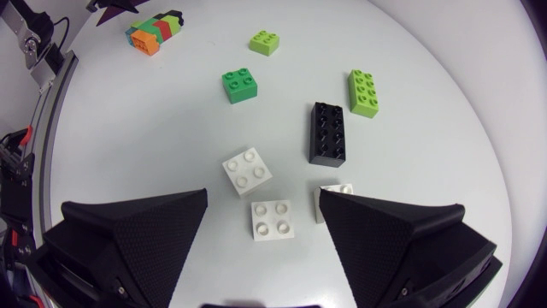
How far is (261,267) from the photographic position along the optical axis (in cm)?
14.1

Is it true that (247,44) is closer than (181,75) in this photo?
No

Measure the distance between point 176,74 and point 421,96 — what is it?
397 millimetres

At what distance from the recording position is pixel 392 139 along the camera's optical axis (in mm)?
207

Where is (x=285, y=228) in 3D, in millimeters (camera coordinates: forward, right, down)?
(139, 14, 64)

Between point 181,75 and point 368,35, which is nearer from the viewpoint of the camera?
point 181,75

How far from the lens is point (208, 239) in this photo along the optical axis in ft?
0.49

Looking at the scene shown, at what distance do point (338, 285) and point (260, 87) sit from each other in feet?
0.75

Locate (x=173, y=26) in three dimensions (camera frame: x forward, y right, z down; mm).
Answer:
(261, -159, -202)

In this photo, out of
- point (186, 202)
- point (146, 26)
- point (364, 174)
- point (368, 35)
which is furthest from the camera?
point (368, 35)

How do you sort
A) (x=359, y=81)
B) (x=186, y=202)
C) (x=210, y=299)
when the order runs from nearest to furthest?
(x=186, y=202) < (x=210, y=299) < (x=359, y=81)

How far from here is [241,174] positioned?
157 millimetres

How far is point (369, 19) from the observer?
37.1cm

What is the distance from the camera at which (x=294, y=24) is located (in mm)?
305

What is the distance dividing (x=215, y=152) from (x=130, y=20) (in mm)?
451

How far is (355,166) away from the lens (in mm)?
188

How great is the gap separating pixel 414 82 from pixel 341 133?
9.64 inches

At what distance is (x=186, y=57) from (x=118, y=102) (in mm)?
118

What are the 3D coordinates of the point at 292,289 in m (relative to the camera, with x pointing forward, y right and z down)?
(0.132, 0.023, 0.125)

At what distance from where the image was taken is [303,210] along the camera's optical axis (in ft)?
0.54

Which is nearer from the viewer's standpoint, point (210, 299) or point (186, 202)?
point (186, 202)

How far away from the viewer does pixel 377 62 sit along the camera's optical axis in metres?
0.28

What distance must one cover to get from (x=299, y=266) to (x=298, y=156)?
10.5 cm
